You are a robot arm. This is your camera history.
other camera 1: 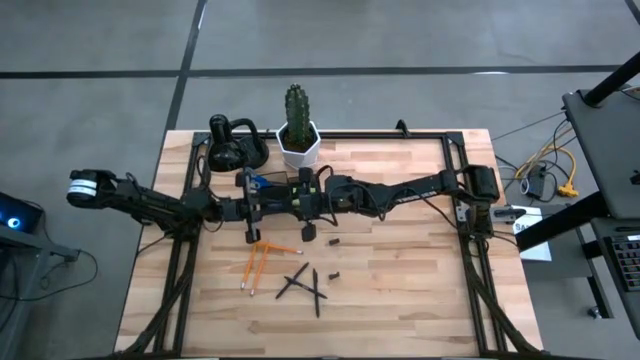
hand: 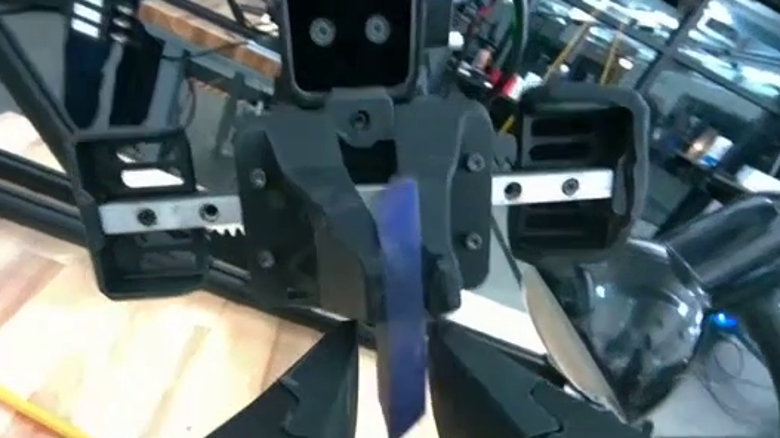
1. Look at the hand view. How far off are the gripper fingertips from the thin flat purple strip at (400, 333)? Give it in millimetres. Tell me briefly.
About 23 mm.
